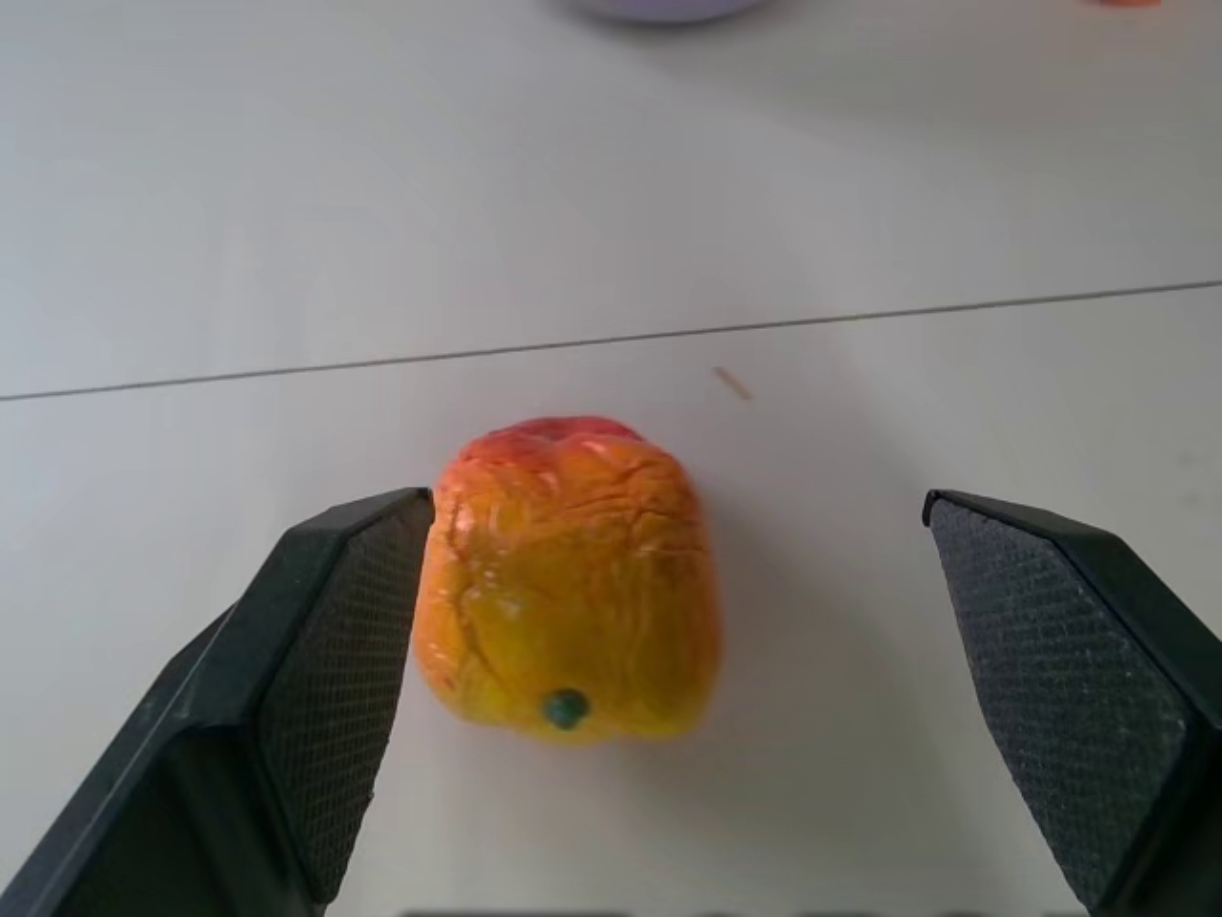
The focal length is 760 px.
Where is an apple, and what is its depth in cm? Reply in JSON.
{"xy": [568, 579], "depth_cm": 11.5}
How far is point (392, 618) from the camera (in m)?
0.09
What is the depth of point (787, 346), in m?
0.18
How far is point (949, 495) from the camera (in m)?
0.10
